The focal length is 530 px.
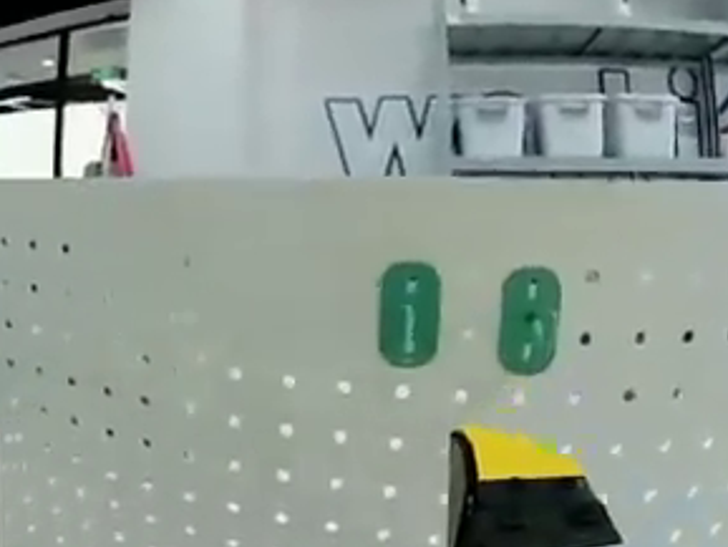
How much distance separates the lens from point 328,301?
230mm

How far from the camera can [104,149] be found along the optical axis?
7.932 ft

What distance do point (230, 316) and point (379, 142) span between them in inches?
96.75

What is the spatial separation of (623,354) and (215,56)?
2608mm

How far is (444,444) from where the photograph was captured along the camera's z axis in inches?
9.04

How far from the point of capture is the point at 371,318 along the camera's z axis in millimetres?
228

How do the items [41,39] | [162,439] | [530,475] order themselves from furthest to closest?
[41,39], [162,439], [530,475]

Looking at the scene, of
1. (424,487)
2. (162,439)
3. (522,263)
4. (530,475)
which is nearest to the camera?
(530,475)

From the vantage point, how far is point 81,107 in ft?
10.878

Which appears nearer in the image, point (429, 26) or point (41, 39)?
point (429, 26)

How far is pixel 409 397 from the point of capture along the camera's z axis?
0.230 metres

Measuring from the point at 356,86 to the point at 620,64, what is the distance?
1414 millimetres

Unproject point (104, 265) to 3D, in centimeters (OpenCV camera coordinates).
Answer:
(-13.1, -0.1, 24.8)

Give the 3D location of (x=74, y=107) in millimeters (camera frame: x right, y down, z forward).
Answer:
(-2086, -1197, 3329)

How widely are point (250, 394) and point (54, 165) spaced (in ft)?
12.944

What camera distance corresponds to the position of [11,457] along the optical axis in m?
0.284

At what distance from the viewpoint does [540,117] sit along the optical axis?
1976 mm

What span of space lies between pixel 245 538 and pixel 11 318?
0.187 meters

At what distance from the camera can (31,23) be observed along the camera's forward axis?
3425 millimetres

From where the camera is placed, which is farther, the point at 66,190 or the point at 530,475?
the point at 66,190

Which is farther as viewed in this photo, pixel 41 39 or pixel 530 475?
pixel 41 39

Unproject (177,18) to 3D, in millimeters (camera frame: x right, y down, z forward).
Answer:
(-932, -1327, 2423)

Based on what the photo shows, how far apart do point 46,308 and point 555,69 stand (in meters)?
2.661
